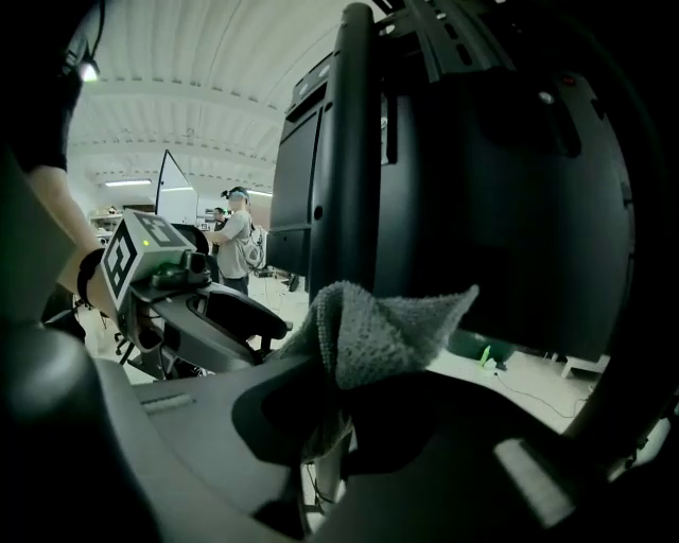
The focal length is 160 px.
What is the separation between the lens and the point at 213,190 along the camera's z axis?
3.439 meters

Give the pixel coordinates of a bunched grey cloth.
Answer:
(382, 323)

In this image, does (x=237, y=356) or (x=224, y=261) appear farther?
(x=224, y=261)

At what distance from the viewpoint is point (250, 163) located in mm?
2767

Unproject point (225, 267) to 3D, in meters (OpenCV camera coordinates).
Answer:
(-1.012, -0.031, 1.233)

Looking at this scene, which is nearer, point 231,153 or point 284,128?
point 284,128

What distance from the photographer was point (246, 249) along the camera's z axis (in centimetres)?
131.8

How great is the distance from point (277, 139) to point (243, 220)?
6.576 ft

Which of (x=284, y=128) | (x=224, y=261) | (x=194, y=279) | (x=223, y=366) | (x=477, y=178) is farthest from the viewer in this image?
(x=224, y=261)

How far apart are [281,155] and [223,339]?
598 mm

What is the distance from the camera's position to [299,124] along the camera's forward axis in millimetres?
378

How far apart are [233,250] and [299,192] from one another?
1190 mm

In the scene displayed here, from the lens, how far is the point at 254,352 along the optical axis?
0.340 ft

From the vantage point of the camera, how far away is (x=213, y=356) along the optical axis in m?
0.082

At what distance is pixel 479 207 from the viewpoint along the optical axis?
0.374 feet

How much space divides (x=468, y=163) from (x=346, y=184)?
12.8cm

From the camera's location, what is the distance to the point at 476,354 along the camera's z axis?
130.1 cm

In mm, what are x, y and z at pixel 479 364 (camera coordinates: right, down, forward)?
(1457, 982, 1235)
